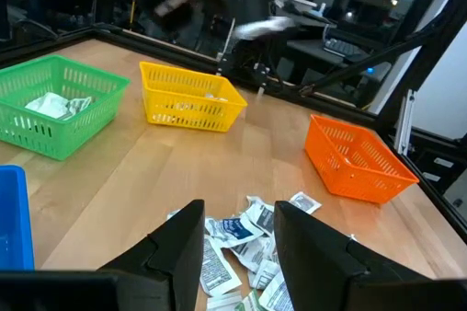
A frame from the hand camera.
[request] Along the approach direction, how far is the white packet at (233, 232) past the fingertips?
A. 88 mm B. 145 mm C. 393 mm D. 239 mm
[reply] B
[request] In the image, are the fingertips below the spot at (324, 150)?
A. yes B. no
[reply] A
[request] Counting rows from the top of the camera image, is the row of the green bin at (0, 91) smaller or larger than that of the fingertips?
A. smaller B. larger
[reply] A
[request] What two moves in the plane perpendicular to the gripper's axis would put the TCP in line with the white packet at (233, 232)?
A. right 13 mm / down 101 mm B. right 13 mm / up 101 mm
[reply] A
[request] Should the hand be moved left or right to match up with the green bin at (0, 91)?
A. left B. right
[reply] A
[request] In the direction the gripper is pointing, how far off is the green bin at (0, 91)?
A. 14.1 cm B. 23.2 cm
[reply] B
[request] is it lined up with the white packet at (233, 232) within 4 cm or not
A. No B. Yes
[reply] A
